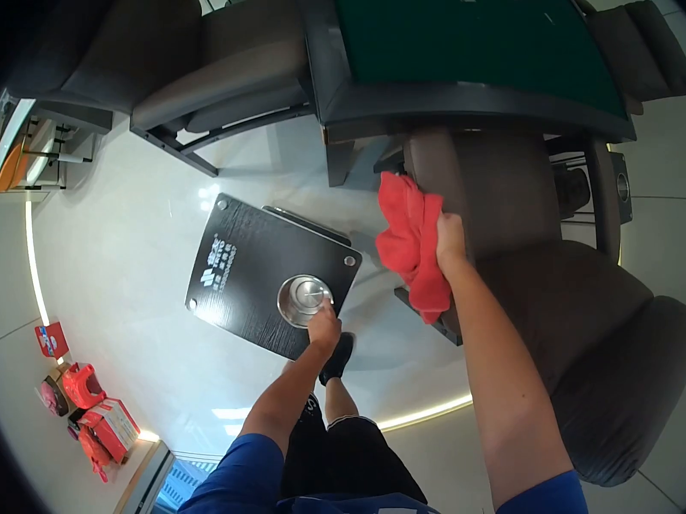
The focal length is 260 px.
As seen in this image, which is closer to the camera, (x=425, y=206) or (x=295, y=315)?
(x=425, y=206)

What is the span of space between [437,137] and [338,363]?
40.15 inches

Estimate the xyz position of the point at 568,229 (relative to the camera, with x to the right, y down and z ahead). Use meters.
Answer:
(0.765, -0.100, 0.652)

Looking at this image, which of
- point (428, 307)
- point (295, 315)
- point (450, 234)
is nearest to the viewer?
point (450, 234)

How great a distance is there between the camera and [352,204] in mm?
1137

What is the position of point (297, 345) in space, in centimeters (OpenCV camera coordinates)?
(-12.1, 22.8, 64.8)

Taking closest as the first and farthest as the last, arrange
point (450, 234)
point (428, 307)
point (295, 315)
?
point (450, 234)
point (428, 307)
point (295, 315)

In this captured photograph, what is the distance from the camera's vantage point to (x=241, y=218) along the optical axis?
1.968 ft

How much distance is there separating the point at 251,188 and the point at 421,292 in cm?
95.6

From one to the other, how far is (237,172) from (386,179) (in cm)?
87.7

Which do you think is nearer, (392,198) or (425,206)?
(425,206)

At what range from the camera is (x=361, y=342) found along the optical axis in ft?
4.047

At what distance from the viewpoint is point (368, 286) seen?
1.210m

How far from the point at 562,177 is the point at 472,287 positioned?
111.8 cm

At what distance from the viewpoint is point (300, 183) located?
112.4 cm

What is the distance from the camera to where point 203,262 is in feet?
2.009

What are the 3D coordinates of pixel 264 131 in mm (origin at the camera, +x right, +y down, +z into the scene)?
(-363, -563, 1056)

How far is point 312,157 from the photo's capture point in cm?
109.3

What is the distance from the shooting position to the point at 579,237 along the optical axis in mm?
633

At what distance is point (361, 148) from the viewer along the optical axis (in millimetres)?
1079

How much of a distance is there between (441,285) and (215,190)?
106.1cm

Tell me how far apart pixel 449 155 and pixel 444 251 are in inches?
7.36
